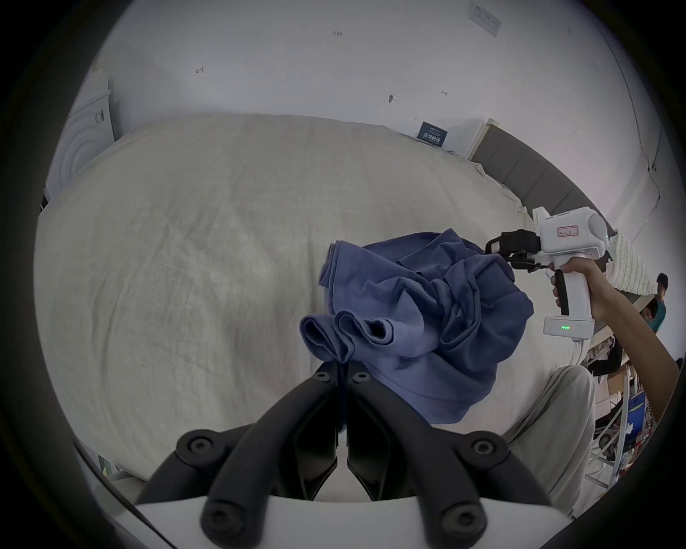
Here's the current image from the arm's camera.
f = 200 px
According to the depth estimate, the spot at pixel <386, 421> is 59 mm from the camera.
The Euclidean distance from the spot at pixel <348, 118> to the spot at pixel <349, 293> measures 1014 mm.
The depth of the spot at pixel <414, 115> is 826 mm.
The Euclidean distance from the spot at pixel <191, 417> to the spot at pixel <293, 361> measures 119 mm.
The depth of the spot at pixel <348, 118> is 828 mm.
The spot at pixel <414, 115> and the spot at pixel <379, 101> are 211 mm apart.
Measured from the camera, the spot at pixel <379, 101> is 764 mm away.
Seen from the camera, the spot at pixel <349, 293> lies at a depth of 224 mm.
